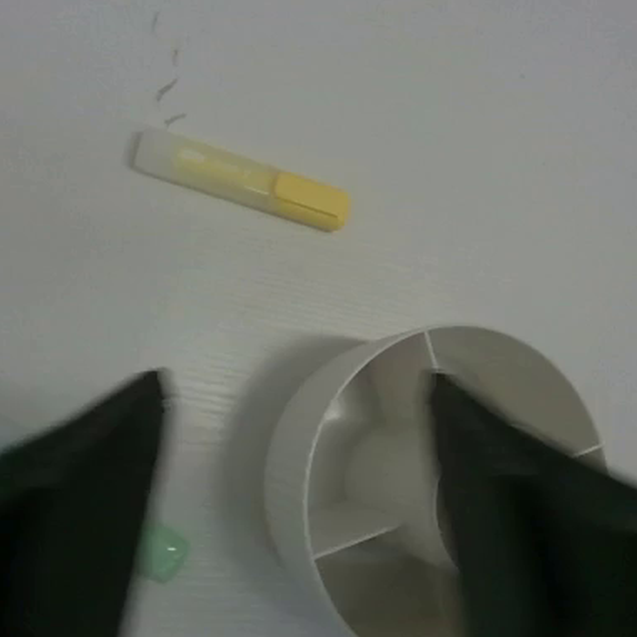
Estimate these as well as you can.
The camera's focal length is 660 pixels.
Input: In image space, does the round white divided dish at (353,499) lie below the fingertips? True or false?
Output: True
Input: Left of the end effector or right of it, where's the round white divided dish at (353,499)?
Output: Right
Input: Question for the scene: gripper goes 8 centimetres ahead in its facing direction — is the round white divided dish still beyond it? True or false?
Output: False
